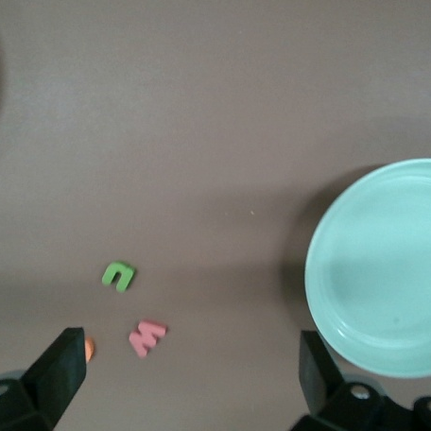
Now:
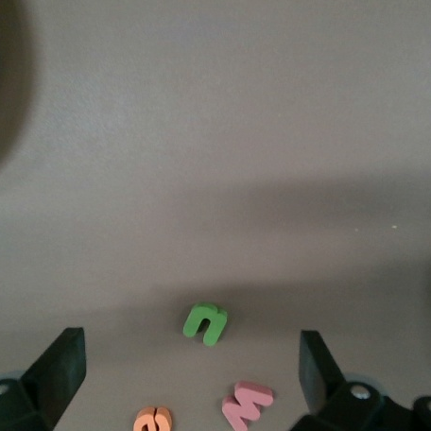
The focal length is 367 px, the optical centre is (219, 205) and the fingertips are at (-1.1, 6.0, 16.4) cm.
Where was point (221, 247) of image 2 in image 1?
[131, 222]
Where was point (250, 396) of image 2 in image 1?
[149, 329]
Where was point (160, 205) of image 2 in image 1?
[89, 191]
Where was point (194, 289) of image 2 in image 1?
[111, 250]
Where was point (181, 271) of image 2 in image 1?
[102, 238]
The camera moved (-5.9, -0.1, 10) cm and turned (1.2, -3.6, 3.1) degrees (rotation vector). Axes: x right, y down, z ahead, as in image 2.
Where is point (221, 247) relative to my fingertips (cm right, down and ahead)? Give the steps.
Same point in image 1: (131, 222)
Lens distortion: small
With the camera's turn undone = (131, 222) rotated by (-1.2, 3.6, -3.1) degrees = (156, 234)
Parallax in x = 156 - 221 = -65 px
Pixels from centre = 156 - 219 = -63 px
Depth = (focal length * move right - pixels from centre * move ahead) / parallax = (367 * (-5.9) - (-63) * 10) / (-65) = (-2165.3 - (-630)) / (-65) = -1535.3 / (-65) = 23.6 cm
Right of the camera = (x - centre x) * depth / focal length = (221 - 219) * 23.6 / 367 = 0.1 cm
Down from the camera = (y - centre y) * depth / focal length = (247 - 205) * 23.6 / 367 = 2.7 cm
Offset = (right, down, depth) - fingertips = (0.1, 2.7, 23.6) - (-1.1, 6.0, 16.4) = (1.2, -3.3, 7.2) cm
Would the fingertips close on that exact spot? no
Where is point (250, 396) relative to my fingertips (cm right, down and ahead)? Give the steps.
Same point in image 1: (149, 329)
Lens distortion: small
With the camera's turn undone = (149, 329) rotated by (-1.2, 3.6, -3.1) degrees = (179, 339)
Parallax in x = 179 - 250 = -71 px
Pixels from centre = 179 - 219 = -40 px
Depth = (focal length * move right - pixels from centre * move ahead) / parallax = (367 * (-5.9) - (-40) * 10) / (-71) = (-2165.3 - (-400)) / (-71) = -1765.3 / (-71) = 24.9 cm
Right of the camera = (x - centre x) * depth / focal length = (250 - 219) * 24.9 / 367 = 2.1 cm
Down from the camera = (y - centre y) * depth / focal length = (396 - 205) * 24.9 / 367 = 13.0 cm
Offset = (right, down, depth) - fingertips = (2.1, 13.0, 24.9) - (-1.1, 6.0, 16.4) = (3.2, 7.0, 8.5) cm
Would the fingertips close on that exact spot? no
